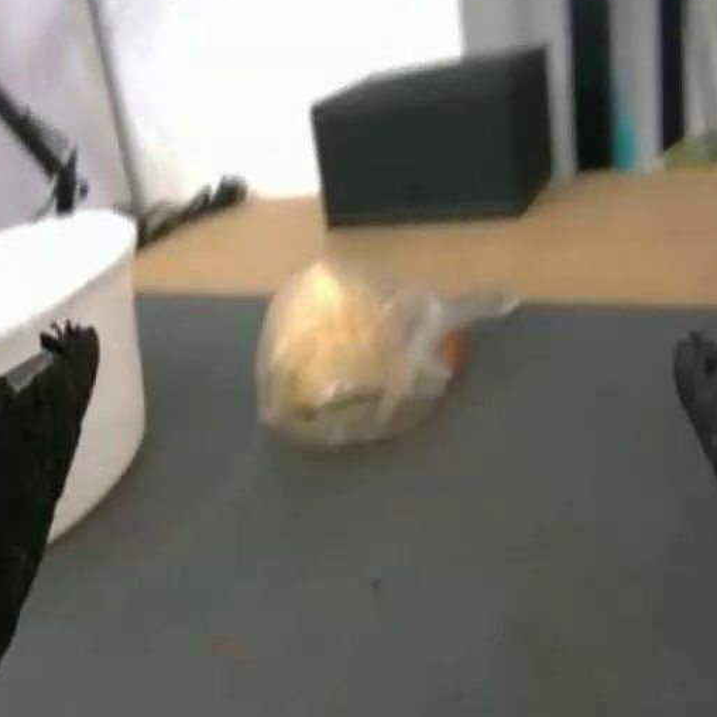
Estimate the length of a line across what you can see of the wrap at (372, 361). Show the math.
Actual size ≈ 11.2 cm
Opposite edges: (258, 339), (453, 377)
Apparent size = √((453 − 258)² + (377 − 339)²) = 199 px
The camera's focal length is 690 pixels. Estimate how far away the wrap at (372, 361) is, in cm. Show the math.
Distance from the camera = focal length × actual size ÷ apparent size = 690 × 11.2 ÷ 199 = 38.8 cm
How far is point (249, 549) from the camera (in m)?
0.313
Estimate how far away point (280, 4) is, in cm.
80.6
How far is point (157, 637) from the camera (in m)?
0.282
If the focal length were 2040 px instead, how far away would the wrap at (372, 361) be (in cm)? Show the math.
Distance from the camera = focal length × actual size ÷ apparent size = 2040 × 11.2 ÷ 199 = 114.8 cm
